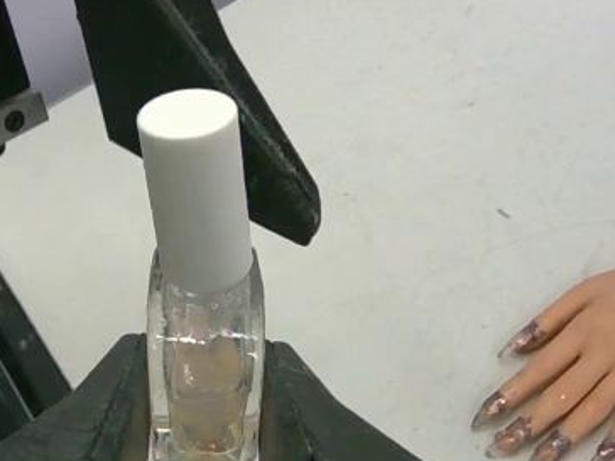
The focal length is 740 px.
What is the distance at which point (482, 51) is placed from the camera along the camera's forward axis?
712mm

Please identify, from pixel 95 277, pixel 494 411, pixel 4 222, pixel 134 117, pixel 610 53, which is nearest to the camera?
pixel 134 117

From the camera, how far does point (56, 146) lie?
696 mm

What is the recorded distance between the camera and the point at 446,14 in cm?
75.1

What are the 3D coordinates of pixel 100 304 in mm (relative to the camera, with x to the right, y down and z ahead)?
(-167, 60, 575)

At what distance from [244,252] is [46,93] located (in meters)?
0.717

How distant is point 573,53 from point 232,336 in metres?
0.651

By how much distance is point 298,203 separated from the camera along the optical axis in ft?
0.495

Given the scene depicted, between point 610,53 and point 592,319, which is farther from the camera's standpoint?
point 610,53

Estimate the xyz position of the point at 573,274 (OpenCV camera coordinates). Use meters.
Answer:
(0.189, 0.032, 0.552)

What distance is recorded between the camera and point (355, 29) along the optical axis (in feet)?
2.467

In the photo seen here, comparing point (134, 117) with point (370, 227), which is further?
point (370, 227)

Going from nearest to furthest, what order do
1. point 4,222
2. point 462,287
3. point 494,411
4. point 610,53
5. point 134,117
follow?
point 134,117
point 494,411
point 462,287
point 4,222
point 610,53

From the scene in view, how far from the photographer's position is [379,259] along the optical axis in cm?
57.6

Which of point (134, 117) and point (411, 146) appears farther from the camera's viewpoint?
point (411, 146)

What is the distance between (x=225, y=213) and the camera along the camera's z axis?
0.115 meters

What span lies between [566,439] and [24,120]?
39.3 cm

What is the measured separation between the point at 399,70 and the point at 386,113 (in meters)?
0.059

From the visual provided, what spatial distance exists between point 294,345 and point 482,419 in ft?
0.455

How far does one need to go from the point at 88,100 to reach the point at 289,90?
0.207 meters

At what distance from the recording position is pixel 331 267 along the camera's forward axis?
1.885 feet

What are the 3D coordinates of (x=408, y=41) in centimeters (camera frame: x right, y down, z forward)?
(9.4, -18.2, 73.1)

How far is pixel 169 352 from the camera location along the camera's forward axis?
0.121 meters
